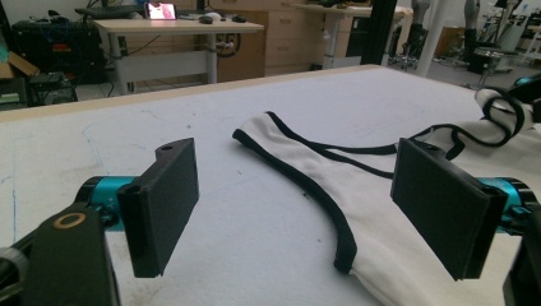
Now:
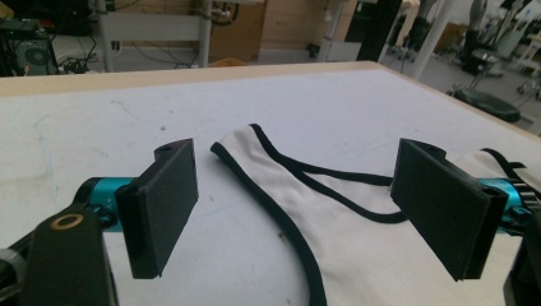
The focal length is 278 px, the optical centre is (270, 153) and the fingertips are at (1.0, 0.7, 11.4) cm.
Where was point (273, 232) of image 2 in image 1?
[298, 193]
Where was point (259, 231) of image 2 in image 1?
[285, 192]
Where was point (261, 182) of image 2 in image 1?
[281, 156]
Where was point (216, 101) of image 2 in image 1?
[232, 103]
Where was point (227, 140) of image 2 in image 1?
[247, 126]
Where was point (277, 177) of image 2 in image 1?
[295, 151]
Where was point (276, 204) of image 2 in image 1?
[297, 171]
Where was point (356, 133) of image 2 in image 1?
[364, 117]
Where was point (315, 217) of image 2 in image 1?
[334, 176]
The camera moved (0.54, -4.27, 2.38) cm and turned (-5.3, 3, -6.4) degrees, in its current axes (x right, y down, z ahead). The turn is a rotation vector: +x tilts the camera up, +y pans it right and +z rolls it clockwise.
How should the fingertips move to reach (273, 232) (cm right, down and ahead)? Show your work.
In image 1: (298, 193)
Lens distortion: small
With the camera's turn undone = (298, 193) rotated by (5.3, -3, 6.4) degrees = (280, 169)
Parallax in y = 169 - 232 = -63 px
Pixels from centre = 169 - 153 = 16 px
Depth = (focal length × move down - pixels from centre × move ahead) / parallax = (278 × (-4.27) - 16 × 2.38) / (-63) = (-1187.06 - 38.08) / (-63) = -1225.14 / (-63) = 19.4 cm
Right of the camera = (x - centre x) × depth / focal length = (273 - 270) × 19.4 / 278 = 0.2 cm
Down from the camera = (y - centre y) × depth / focal length = (232 - 153) × 19.4 / 278 = 5.5 cm
From the fingertips = (right, down, depth) - fingertips = (0.2, 5.5, 19.4) - (1.0, 0.7, 11.4) = (-0.8, 4.8, 8.0) cm
Would the fingertips close on that exact spot? no
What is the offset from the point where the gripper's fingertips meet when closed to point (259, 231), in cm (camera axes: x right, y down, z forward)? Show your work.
In image 1: (285, 192)
Lens distortion: small
With the camera's turn undone = (285, 192) rotated by (5.3, -3, 6.4) degrees = (267, 167)
Parallax in y = 167 - 231 = -64 px
Pixels from centre = 167 - 153 = 14 px
Depth = (focal length × move down - pixels from centre × move ahead) / parallax = (278 × (-4.27) - 14 × 2.38) / (-64) = (-1187.06 - 33.32) / (-64) = -1220.38 / (-64) = 19.1 cm
Right of the camera = (x - centre x) × depth / focal length = (259 - 270) × 19.1 / 278 = -0.8 cm
Down from the camera = (y - centre y) × depth / focal length = (231 - 153) × 19.1 / 278 = 5.4 cm
From the fingertips = (right, down, depth) - fingertips = (-0.8, 5.4, 19.1) - (1.0, 0.7, 11.4) = (-1.8, 4.7, 7.7) cm
Would the fingertips close on that exact spot? no
